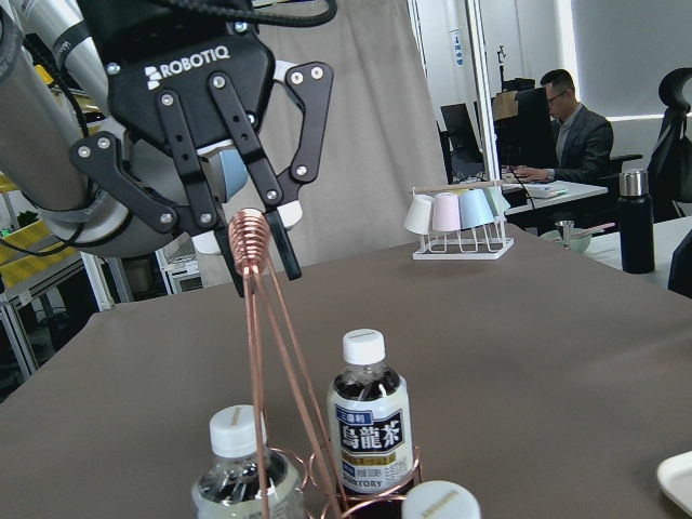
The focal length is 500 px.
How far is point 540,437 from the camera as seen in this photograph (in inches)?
21.46

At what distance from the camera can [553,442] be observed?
534mm

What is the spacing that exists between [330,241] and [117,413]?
1.332 meters

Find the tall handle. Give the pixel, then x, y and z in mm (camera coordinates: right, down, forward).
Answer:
(251,231), at (-46, -12, 238)

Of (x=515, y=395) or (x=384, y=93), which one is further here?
(x=384, y=93)

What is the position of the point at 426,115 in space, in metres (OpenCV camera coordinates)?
(0.313, -0.565, 1.978)

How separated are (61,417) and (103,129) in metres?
0.738

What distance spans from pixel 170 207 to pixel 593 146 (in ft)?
9.427

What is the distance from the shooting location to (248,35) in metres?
0.238

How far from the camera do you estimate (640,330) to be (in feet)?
2.378

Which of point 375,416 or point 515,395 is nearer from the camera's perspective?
point 375,416

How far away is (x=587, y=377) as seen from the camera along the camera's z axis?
637mm

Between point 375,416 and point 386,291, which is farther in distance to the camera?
point 386,291

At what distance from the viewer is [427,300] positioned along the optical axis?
1.011m

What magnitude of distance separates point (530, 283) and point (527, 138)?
1389 mm

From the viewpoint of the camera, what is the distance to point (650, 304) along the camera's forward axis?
0.798m

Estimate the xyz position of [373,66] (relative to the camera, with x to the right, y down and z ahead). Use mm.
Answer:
(101, -741, 1935)

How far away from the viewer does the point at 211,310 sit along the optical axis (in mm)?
1222
